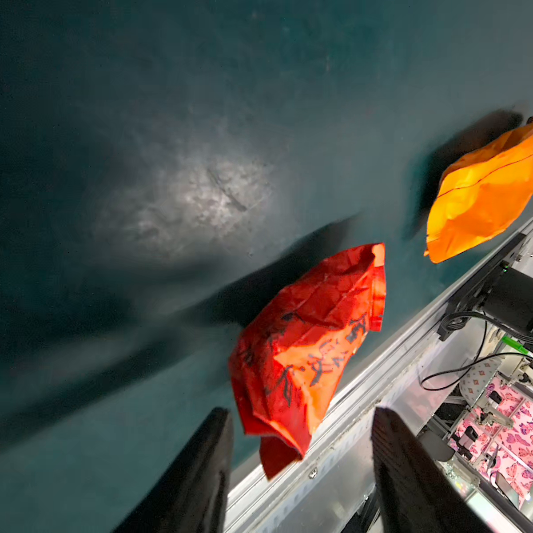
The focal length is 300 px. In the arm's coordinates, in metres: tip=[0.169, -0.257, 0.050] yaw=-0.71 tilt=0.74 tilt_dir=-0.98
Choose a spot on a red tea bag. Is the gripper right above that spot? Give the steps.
Red tea bag: at (307, 351)
Going straight down, the gripper lands at: (296, 418)
Error right in the picture ~ 0.012 m
Error up in the picture ~ 0.014 m
Picture right, in the arm's axes = (cos(yaw), sin(yaw)) = (cos(-0.71), sin(-0.71)) = (0.758, -0.652)
Picture up, in the arm's axes = (-sin(yaw), cos(yaw)) = (0.652, 0.758)
Move = error right * picture right + error up * picture up = 0.012 * (0.758, -0.652) + 0.014 * (0.652, 0.758) = (0.018, 0.003) m
New position = tip + move = (0.169, -0.257) + (0.018, 0.003) = (0.187, -0.254) m
Length of the move = sqrt(0.018**2 + 0.003**2) = 0.018 m
Lined up (within 0.02 m)? 0.018 < 0.02, so yes
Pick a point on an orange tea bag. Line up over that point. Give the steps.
Orange tea bag: at (487, 189)
Going straight down, the gripper lands at: (296, 418)
Error right in the picture ~ 0.165 m
Error up in the picture ~ 0.019 m
Picture right, in the arm's axes = (cos(yaw), sin(yaw)) = (cos(-0.71), sin(-0.71)) = (0.758, -0.652)
Picture up, in the arm's axes = (-sin(yaw), cos(yaw)) = (0.652, 0.758)
Move = error right * picture right + error up * picture up = 0.165 * (0.758, -0.652) + 0.019 * (0.652, 0.758) = (0.137, -0.093) m
New position = tip + move = (0.169, -0.257) + (0.137, -0.093) = (0.306, -0.350) m
Length of the move = sqrt(0.137**2 + (-0.093)**2) = 0.166 m
Lined up before the move (within 0.02 m)? 0.166 >= 0.02, so no
